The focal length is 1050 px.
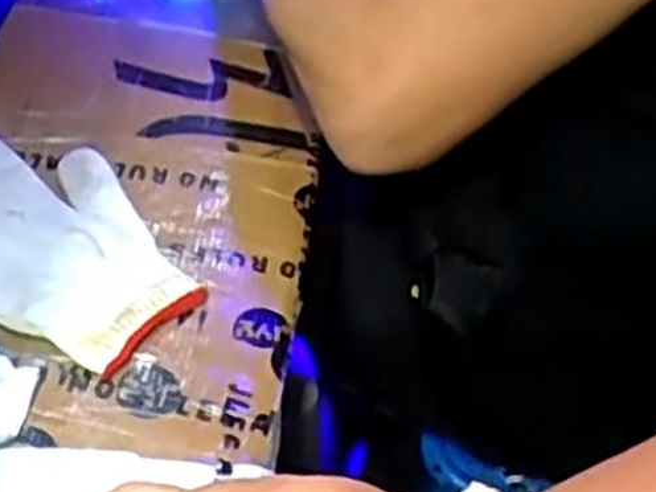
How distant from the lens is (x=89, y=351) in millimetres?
553

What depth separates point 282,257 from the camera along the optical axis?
2.077 ft

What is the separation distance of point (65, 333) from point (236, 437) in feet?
0.36

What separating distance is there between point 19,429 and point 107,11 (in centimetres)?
36.5

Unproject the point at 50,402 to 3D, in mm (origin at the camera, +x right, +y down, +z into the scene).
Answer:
(-145, 82, 538)

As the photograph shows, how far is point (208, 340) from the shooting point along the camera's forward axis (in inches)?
22.88

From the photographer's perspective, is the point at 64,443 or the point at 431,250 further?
the point at 431,250

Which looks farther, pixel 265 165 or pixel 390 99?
pixel 265 165

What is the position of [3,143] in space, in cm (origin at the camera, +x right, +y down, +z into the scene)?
(-20.2, -6.4, 64.7)

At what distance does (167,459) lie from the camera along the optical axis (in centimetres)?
52.0

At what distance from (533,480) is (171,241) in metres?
0.37

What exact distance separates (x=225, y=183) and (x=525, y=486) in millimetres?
354

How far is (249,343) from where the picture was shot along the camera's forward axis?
587mm

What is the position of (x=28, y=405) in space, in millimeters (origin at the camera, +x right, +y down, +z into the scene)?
(-154, 82, 529)

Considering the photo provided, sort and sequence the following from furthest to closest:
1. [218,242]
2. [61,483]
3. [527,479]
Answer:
[527,479] → [218,242] → [61,483]

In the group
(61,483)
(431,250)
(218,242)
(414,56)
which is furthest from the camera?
(431,250)

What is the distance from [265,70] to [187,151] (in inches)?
4.50

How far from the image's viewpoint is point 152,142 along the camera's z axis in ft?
2.24

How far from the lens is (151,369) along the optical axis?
1.834ft

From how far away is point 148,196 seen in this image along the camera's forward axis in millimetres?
642

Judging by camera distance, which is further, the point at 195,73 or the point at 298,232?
the point at 195,73

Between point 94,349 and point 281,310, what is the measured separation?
0.380ft

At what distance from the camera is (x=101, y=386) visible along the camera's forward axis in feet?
1.80
